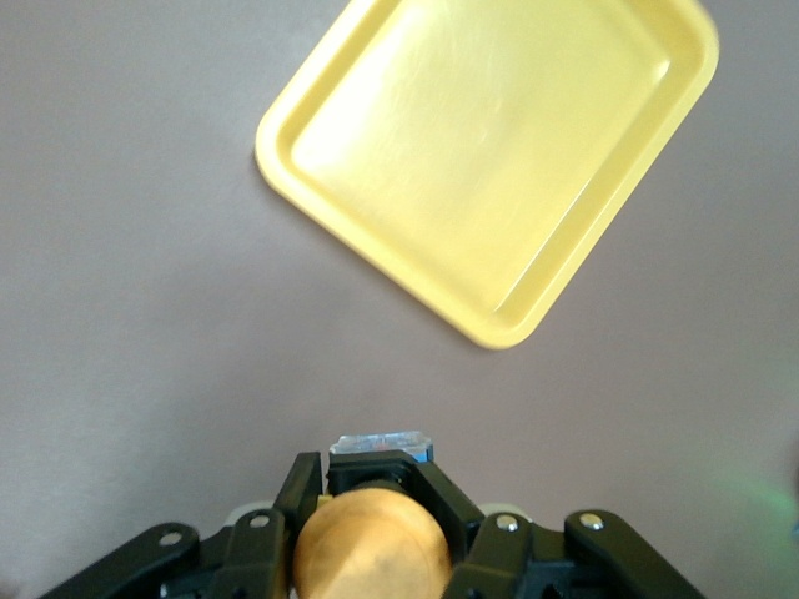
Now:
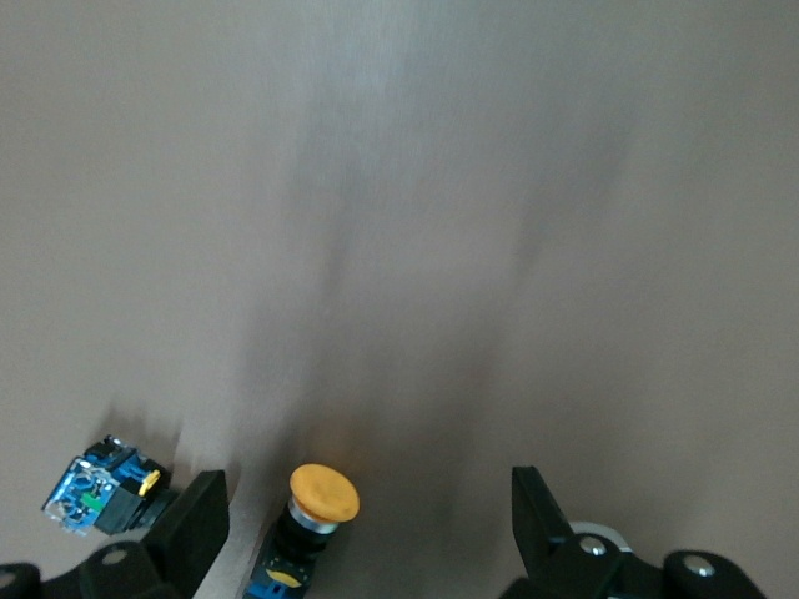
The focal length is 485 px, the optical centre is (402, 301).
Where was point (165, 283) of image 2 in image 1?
[47, 489]
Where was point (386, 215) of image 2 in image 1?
[217, 473]
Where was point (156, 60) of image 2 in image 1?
[92, 353]
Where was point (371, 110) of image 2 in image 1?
[226, 412]
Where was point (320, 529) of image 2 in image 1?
out of view
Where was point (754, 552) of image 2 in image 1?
out of view
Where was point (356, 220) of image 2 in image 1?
[197, 473]
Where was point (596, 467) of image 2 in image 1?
out of view
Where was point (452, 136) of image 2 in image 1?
[272, 437]
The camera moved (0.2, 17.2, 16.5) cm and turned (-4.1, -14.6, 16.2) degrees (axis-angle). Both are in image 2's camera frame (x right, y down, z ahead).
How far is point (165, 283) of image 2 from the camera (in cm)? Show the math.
In image 1: (47, 489)
Lens distortion: small
Without the rotation = (47, 489) rotated by (4.1, 14.6, -16.2) degrees = (265, 493)
Shift in y = 493 - 283 = 210 px
Pixels from centre = 493 - 301 = 192 px
Depth = (focal length · move down - pixels from centre · move ahead) / shift = (485 · 17.2 - 192 · 16.5) / 210 = (8342 - 3168) / 210 = 5174 / 210 = 24.6 cm
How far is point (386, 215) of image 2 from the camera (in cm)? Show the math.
In image 1: (217, 473)
Lens distortion: small
Without the rotation = (217, 473) rotated by (4.1, 14.6, -16.2) degrees = (395, 452)
Shift in y = 452 - 215 = 237 px
Pixels from centre = 452 - 301 = 151 px
Depth = (focal length · move down - pixels from centre · move ahead) / shift = (485 · 17.2 - 151 · 16.5) / 237 = (8342 - 2491.5) / 237 = 5850.5 / 237 = 24.7 cm
